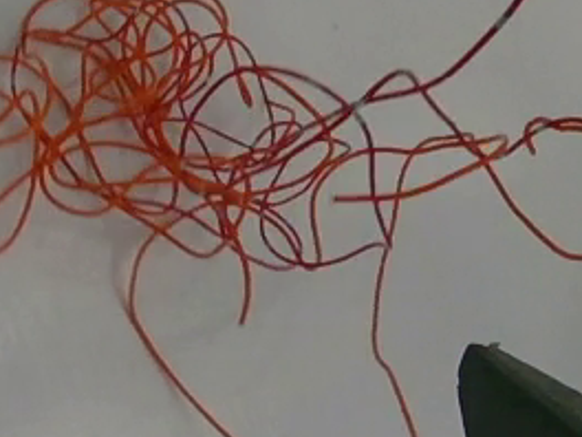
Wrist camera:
Tell me if the surface at <270, 171> is beyond 0.2 m from the camera. Answer yes or no.
=> Yes.
Which of the surface at <516, 137> and the surface at <298, 252> is at the greater distance from the camera? Reply in plain English.
=> Measured from the camera, the farther of the surface at <516, 137> and the surface at <298, 252> is the surface at <516, 137>.
the surface at <95, 363> further than 0.4 m from cam
Answer yes or no.
=> No.
